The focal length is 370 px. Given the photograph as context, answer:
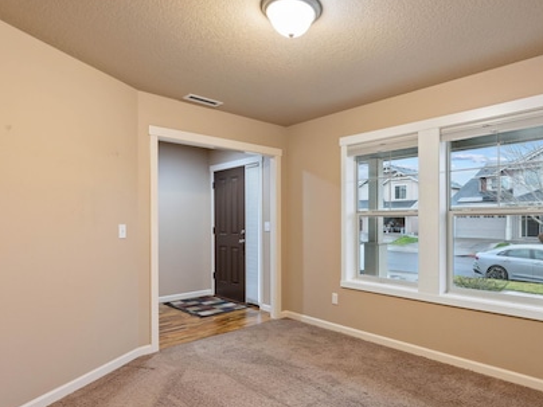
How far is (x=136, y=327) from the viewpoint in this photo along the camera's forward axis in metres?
3.65

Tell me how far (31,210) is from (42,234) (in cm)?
18

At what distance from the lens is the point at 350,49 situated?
267 centimetres

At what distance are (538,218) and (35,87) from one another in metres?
3.75

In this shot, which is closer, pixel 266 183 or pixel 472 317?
pixel 472 317

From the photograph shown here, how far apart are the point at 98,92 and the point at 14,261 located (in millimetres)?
1470

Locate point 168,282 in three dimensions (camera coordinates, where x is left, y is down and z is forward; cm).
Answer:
(155, 127, 613)

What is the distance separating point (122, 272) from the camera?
353 centimetres

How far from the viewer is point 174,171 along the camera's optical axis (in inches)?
248

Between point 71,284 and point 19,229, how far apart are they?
570 millimetres

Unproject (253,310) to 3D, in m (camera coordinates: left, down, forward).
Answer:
(0.22, 1.53, 5.29)

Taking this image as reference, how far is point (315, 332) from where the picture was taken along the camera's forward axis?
161 inches

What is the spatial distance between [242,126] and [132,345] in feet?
8.40

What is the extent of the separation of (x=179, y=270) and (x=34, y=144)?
3.74 metres

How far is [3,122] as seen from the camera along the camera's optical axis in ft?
8.69

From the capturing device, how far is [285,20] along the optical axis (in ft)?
7.10

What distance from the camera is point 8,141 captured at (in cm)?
268

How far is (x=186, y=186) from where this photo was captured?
6.42 metres

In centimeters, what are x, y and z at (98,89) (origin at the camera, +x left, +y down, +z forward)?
(135, -91, 335)

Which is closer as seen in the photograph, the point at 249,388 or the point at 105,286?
the point at 249,388

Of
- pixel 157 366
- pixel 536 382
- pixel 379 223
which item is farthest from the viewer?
pixel 379 223

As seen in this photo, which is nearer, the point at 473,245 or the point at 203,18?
the point at 203,18

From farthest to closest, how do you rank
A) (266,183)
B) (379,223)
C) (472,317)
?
(266,183) > (379,223) > (472,317)
